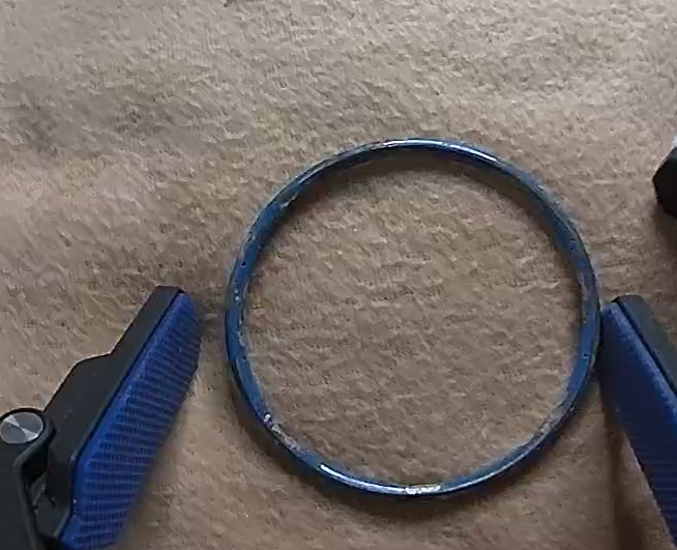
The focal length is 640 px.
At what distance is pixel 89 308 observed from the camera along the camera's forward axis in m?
0.117

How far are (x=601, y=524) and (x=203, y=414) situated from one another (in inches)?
2.97

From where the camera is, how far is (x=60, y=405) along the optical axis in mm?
87

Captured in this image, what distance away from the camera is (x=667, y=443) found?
82mm

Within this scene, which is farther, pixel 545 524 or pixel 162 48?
pixel 162 48

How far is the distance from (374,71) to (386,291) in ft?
0.156

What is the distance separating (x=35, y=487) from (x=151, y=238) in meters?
0.059

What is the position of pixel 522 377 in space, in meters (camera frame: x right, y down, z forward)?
(0.033, 0.020, 0.114)

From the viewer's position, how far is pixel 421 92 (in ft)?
0.423

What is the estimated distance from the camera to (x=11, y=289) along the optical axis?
0.118m

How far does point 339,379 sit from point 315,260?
0.023 m

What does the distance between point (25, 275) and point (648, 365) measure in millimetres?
115

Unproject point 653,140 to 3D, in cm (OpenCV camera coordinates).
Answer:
(6.9, -2.7, 12.6)

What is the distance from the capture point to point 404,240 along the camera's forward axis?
121 mm

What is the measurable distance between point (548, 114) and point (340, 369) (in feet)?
0.225

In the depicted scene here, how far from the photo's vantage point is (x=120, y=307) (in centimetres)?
11.8

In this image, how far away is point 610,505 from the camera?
4.22 inches

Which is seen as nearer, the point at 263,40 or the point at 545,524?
the point at 545,524

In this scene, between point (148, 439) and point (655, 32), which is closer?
point (148, 439)

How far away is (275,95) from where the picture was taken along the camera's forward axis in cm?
12.9

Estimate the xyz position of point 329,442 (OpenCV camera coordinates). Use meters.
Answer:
(-0.002, 0.030, 0.111)
